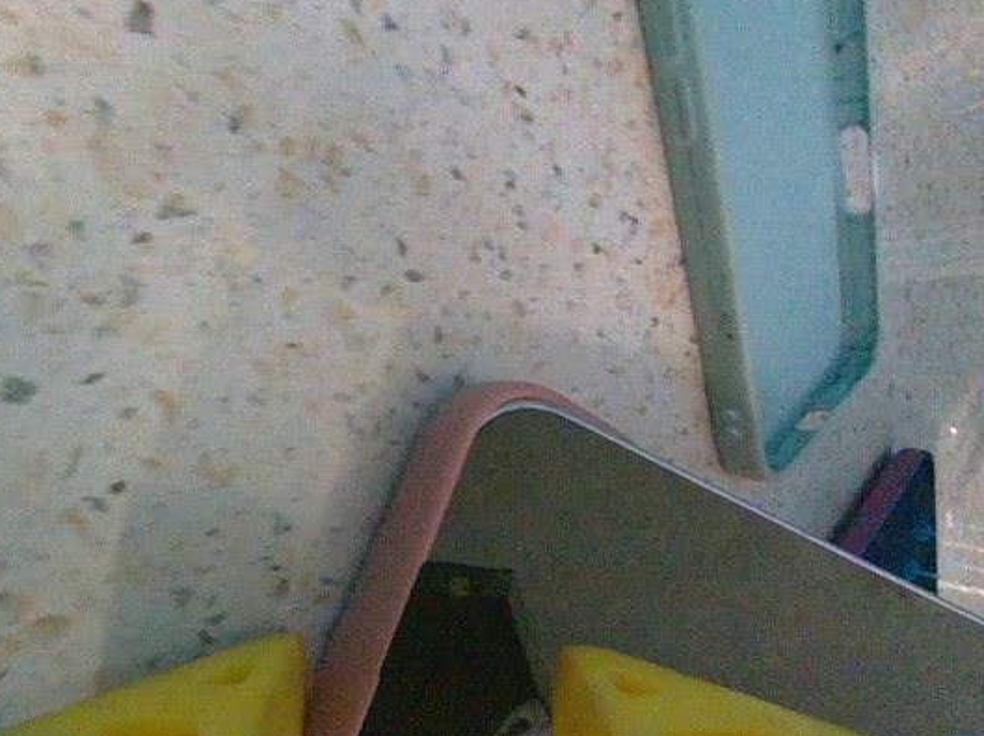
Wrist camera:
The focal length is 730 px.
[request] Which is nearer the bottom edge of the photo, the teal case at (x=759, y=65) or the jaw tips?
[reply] the jaw tips
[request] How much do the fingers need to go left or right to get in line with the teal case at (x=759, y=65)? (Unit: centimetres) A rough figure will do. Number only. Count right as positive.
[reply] 7
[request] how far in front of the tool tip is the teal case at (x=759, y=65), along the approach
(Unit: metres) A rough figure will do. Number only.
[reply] 0.10
